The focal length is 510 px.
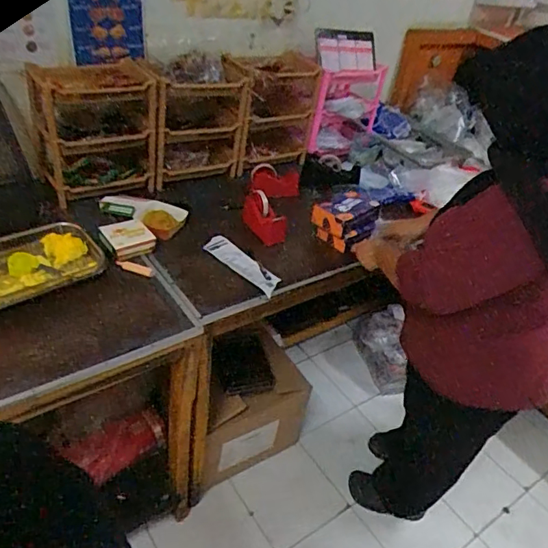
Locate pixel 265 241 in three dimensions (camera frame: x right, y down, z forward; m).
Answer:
(-0.023, -0.093, 1.478)

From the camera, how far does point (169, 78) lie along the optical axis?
4.489 feet

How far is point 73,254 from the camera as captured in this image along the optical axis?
49.64 inches

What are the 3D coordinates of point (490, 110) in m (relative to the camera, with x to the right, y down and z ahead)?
(0.488, -0.370, 1.151)

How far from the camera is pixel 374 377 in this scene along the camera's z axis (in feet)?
7.059

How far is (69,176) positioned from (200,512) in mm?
1110

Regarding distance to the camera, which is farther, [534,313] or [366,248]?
[366,248]

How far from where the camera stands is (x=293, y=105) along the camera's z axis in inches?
65.29

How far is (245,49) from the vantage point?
1.491m

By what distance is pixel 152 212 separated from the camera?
136.7 centimetres

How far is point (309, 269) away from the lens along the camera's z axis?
1482 millimetres

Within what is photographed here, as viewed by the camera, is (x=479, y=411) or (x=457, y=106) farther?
(x=457, y=106)

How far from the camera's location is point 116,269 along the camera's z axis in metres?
1.246

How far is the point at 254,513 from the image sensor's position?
166.8cm

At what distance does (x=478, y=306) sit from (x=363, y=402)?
0.965 meters

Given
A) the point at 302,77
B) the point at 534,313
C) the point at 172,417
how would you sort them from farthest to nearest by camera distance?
the point at 302,77 > the point at 172,417 > the point at 534,313

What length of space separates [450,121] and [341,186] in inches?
31.48

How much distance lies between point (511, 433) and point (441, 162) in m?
1.100

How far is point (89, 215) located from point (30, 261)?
0.921ft

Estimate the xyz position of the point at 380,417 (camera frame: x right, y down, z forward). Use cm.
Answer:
(42.9, 57.5, 205.0)

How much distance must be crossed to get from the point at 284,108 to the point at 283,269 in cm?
55.7

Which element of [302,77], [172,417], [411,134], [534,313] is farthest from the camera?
[411,134]

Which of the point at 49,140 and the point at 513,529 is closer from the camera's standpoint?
the point at 49,140
